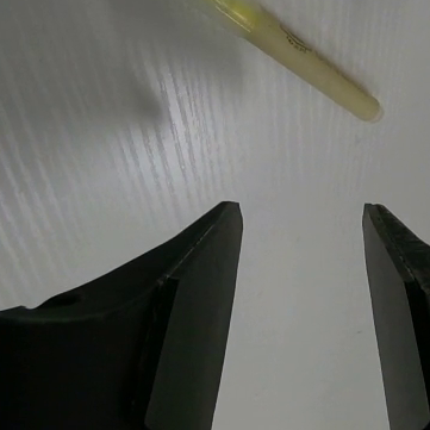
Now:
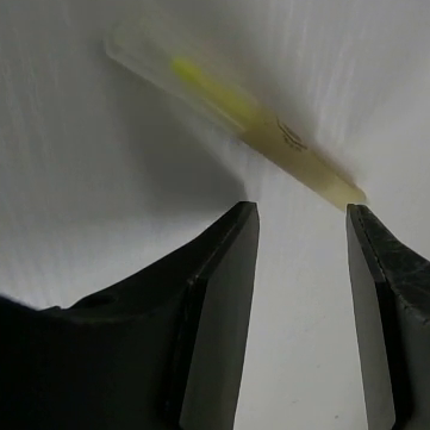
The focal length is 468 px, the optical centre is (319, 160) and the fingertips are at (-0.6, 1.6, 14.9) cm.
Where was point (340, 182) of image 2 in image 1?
[353, 89]
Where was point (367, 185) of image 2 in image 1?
[382, 96]
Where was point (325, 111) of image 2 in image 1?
[325, 19]
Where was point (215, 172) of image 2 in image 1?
[219, 65]
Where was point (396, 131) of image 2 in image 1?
[399, 41]
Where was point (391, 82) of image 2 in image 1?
out of view
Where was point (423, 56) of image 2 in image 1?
out of view
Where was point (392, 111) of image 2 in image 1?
[390, 20]
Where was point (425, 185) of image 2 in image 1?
out of view
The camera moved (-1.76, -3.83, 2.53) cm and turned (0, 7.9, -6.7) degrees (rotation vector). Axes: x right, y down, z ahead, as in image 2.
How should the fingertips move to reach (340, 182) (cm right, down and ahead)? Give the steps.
Match in image 1: (353, 89)
Lens distortion: small
With the camera's turn undone = (353, 89) rotated by (0, -7.9, 6.7) degrees = (297, 90)
Parallax in y = 90 − 182 = -92 px
Pixels from centre = 90 − 160 = -70 px
Depth = (focal length × move down − pixels from centre × move ahead) ÷ parallax = (468 × (-3.83) − (-70) × 2.53) ÷ (-92) = (-1792.44 − (-177.1)) ÷ (-92) = -1615.34 ÷ (-92) = 17.6 cm
Right of the camera = (x − centre x) × depth ÷ focal length = (340 − 319) × 17.6 ÷ 468 = 0.8 cm
Down from the camera = (y − centre y) × depth ÷ focal length = (182 − 160) × 17.6 ÷ 468 = 0.8 cm
From the fingertips = (right, down, depth) − fingertips = (0.8, 0.8, 17.6) − (-0.6, 1.6, 14.9) = (1.4, -0.8, 2.7) cm
Between the fingers? no
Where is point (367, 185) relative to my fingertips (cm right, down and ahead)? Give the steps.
Match in image 1: (382, 96)
Lens distortion: small
With the camera's turn undone = (382, 96) rotated by (0, -7.9, 6.7) degrees = (324, 101)
Parallax in y = 101 − 185 = -84 px
Pixels from centre = 101 − 160 = -59 px
Depth = (focal length × move down − pixels from centre × move ahead) ÷ parallax = (468 × (-3.83) − (-59) × 2.53) ÷ (-84) = (-1792.44 − (-149.27)) ÷ (-84) = -1643.17 ÷ (-84) = 19.6 cm
Right of the camera = (x − centre x) × depth ÷ focal length = (367 − 319) × 19.6 ÷ 468 = 2.0 cm
Down from the camera = (y − centre y) × depth ÷ focal length = (185 − 160) × 19.6 ÷ 468 = 1.0 cm
From the fingertips = (right, down, depth) − fingertips = (2.0, 1.0, 19.6) − (-0.6, 1.6, 14.9) = (2.6, -0.6, 4.7) cm
Between the fingers? no
